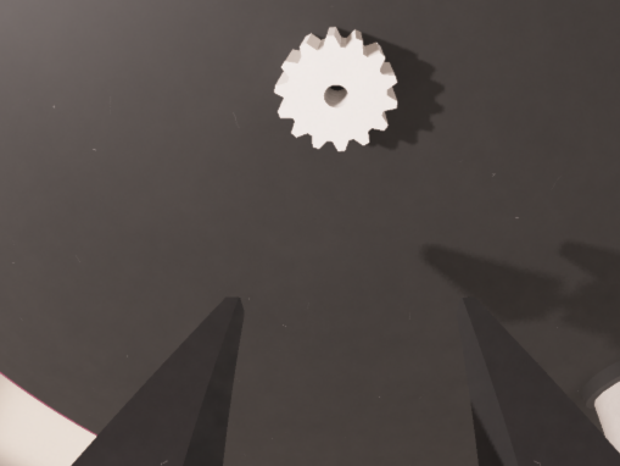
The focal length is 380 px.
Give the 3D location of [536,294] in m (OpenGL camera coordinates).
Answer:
(0.156, -0.045, -0.230)

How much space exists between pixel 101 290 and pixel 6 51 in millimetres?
180

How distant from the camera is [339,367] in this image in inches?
11.64

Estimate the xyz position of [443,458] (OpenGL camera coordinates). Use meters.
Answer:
(0.179, -0.324, -0.456)

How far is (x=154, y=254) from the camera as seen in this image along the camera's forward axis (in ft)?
0.756

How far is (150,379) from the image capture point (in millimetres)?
99

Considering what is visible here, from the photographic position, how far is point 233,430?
40.8 centimetres

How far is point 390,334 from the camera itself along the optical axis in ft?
0.864

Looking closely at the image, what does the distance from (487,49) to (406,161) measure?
0.216 ft

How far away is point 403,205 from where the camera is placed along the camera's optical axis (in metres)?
0.192

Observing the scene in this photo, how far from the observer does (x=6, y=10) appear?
134mm

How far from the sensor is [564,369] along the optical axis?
11.72 inches
